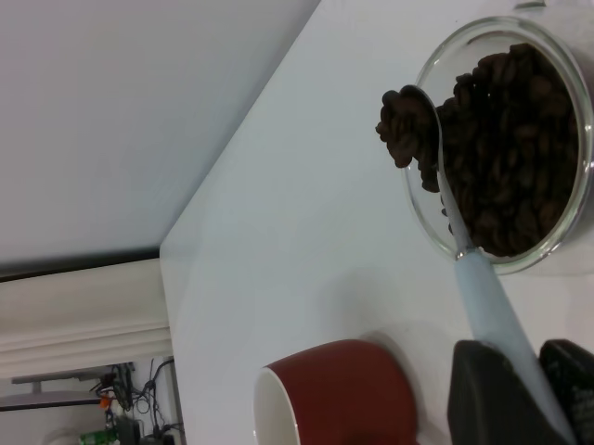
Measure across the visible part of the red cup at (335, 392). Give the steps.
Physical size ≈ 10.4 cm
Opposite edges: (255, 392), (411, 392)
Size in the image = 411 - 255 = 156 px
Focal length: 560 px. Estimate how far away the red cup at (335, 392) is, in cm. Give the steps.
Distance = focal length × physical size / size in the image = 560 × 10.4 / 156 = 37.3 cm
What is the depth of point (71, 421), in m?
2.587
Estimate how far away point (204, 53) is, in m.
0.492
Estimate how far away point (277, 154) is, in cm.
52.8
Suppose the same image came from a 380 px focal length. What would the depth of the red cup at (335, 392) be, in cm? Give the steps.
Distance = focal length × physical size / size in the image = 380 × 10.4 / 156 = 25.3 cm
